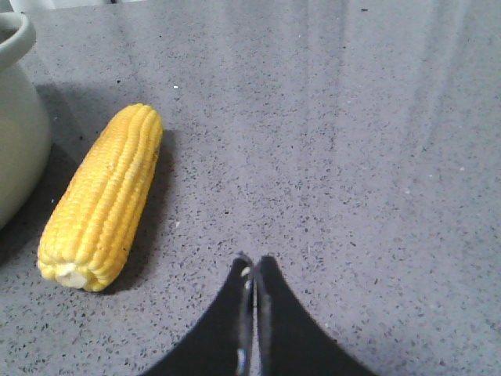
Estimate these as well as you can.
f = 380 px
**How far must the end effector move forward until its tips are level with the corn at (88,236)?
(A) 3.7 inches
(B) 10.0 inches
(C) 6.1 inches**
(A)

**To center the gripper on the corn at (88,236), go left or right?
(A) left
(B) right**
(A)

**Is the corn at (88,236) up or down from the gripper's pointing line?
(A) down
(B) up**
(A)

